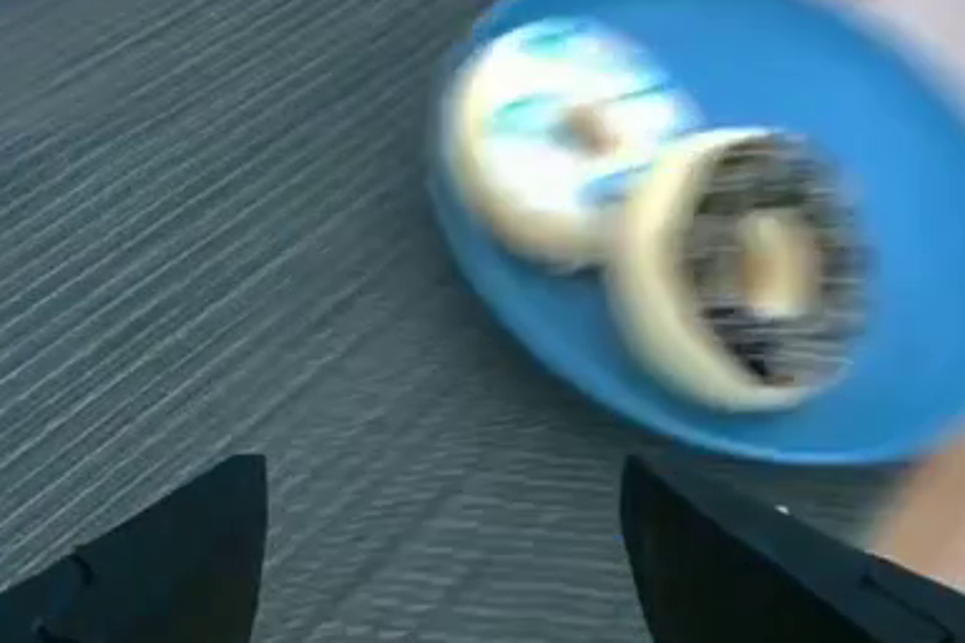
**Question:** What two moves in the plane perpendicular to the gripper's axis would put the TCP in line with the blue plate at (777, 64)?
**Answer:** Right 14.2 cm / up 5.4 cm.

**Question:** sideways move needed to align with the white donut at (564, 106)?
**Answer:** Right 4.6 cm.

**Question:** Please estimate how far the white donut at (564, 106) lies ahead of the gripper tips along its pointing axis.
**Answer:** 16.5 cm.

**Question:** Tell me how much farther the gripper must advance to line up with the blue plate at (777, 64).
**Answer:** 23.4 cm.

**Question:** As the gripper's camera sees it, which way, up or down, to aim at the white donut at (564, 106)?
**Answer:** Up.

